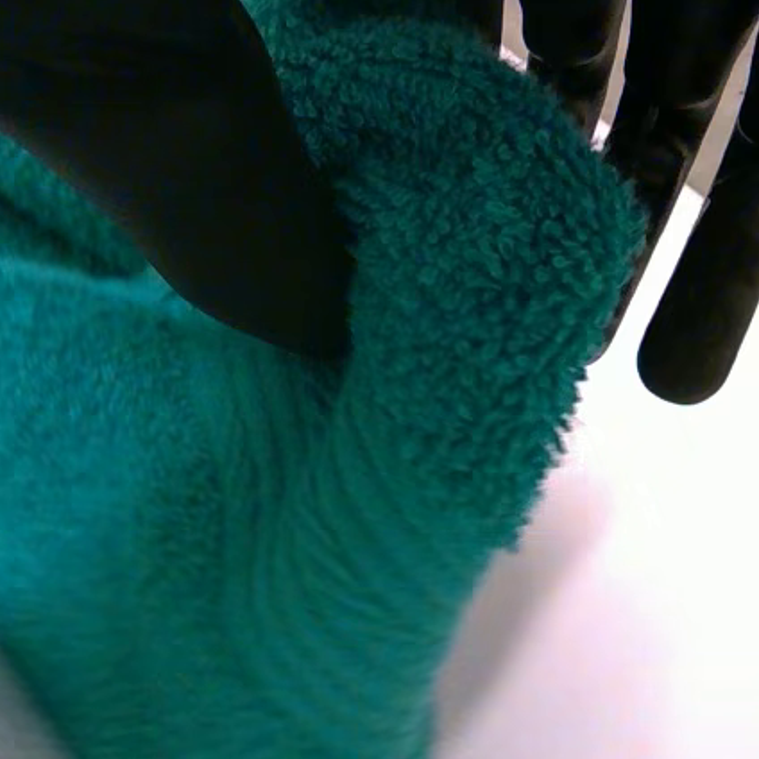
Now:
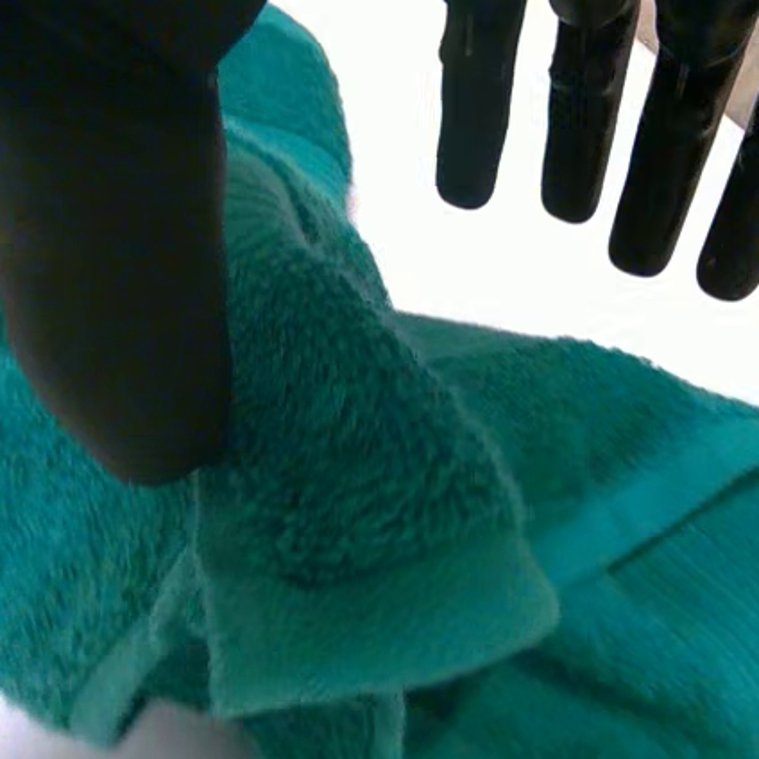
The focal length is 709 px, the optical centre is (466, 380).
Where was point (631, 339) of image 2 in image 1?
hidden
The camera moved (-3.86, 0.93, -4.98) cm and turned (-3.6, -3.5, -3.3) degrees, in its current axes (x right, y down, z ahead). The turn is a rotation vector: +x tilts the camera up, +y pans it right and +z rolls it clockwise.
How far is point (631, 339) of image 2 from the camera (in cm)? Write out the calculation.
In image 1: hidden, so can't triangulate
Depth ≈ 40.3 cm
